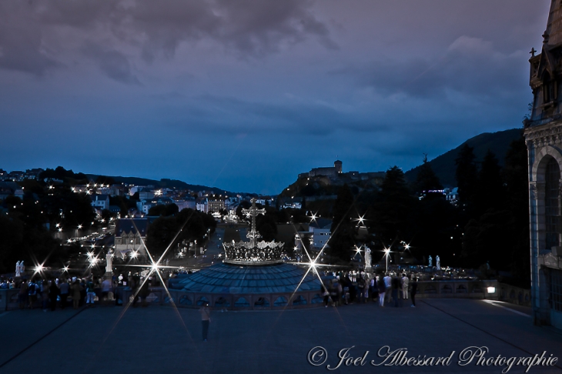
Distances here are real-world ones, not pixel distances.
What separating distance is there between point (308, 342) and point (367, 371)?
8.82ft

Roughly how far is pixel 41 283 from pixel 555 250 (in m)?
18.7

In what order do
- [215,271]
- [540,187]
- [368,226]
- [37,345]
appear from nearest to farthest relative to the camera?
1. [37,345]
2. [540,187]
3. [215,271]
4. [368,226]

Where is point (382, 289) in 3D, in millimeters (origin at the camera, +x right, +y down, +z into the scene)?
(4037, 4098, 19266)

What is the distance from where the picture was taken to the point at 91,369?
11.4 m

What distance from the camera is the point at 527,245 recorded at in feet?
98.5

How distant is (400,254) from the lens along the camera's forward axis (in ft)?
184

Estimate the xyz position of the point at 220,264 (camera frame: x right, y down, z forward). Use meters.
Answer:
(-2.80, 3.59, 22.39)

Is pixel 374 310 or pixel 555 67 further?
pixel 374 310

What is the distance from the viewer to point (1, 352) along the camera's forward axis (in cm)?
1284

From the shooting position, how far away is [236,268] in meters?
21.0

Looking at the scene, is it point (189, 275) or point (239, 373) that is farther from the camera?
point (189, 275)

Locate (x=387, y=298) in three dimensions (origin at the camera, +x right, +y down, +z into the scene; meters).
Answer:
(4.40, 4.59, 19.92)

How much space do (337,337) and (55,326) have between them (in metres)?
9.10

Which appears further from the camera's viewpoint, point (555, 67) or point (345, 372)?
point (555, 67)

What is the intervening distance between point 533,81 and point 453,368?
409 inches

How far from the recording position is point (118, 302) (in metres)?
19.2

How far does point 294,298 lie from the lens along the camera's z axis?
62.6 ft

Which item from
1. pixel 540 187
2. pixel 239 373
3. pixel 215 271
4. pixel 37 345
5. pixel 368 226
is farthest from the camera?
pixel 368 226

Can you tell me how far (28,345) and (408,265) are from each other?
41.3m

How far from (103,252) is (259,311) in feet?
224

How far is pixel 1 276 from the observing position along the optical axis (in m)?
35.1

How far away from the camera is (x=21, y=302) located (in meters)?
18.6
